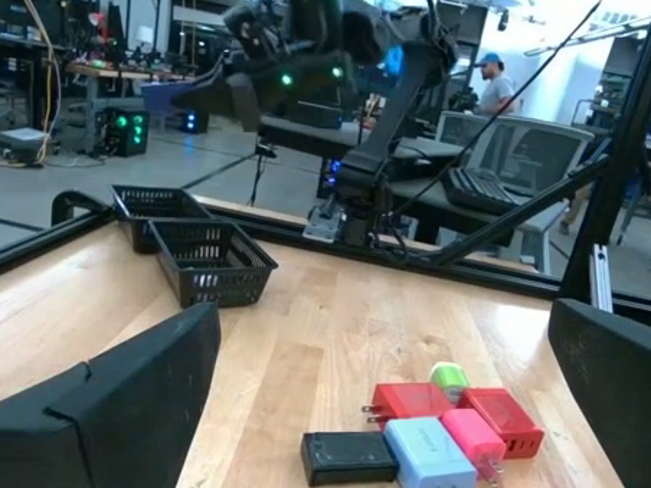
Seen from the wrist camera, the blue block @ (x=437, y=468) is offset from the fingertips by 2.2 inches to the right.
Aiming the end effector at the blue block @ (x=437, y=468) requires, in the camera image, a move down.
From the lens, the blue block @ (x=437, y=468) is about 12.4 inches away.
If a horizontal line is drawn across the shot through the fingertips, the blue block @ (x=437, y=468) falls below it.
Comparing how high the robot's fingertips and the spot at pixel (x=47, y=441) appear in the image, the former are higher.
